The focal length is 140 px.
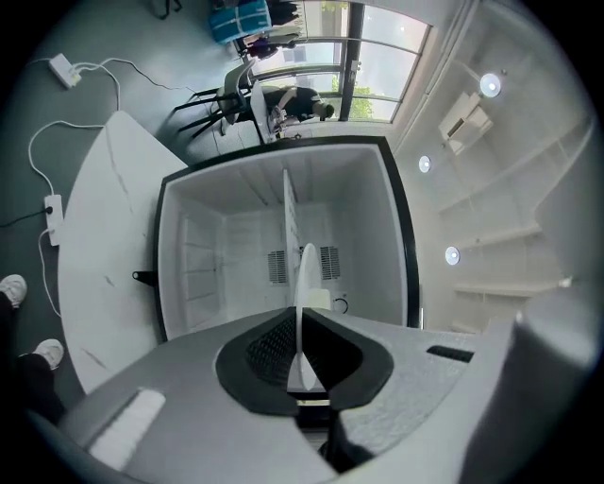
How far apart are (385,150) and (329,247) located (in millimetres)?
253

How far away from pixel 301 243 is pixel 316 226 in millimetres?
61

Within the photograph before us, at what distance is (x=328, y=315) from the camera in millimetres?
91

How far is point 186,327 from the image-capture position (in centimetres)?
21.8

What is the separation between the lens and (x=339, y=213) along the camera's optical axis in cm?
37.8

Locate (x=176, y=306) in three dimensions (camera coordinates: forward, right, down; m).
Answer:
(0.207, -0.243, 0.130)

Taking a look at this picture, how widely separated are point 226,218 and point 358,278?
0.404 m

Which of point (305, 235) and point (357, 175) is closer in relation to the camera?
point (357, 175)

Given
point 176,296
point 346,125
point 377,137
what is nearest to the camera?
point 377,137

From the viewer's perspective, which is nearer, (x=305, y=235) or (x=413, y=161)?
(x=305, y=235)

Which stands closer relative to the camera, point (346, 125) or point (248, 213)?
point (248, 213)

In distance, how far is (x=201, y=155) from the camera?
1391 millimetres

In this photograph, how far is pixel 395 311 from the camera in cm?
16.9

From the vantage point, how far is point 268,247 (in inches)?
15.13

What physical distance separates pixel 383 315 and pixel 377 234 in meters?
0.134

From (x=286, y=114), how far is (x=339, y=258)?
198.7 cm

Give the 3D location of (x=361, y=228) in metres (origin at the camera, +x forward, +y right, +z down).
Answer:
(0.275, 0.122, -0.023)

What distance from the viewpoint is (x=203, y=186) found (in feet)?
0.810

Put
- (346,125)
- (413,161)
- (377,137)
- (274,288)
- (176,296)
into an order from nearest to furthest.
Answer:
(377,137), (176,296), (274,288), (346,125), (413,161)

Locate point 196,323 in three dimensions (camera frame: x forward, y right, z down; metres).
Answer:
(0.250, -0.236, 0.190)

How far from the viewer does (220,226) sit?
0.394m

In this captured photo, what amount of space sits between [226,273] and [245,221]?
163 millimetres

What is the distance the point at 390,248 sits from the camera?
0.608ft
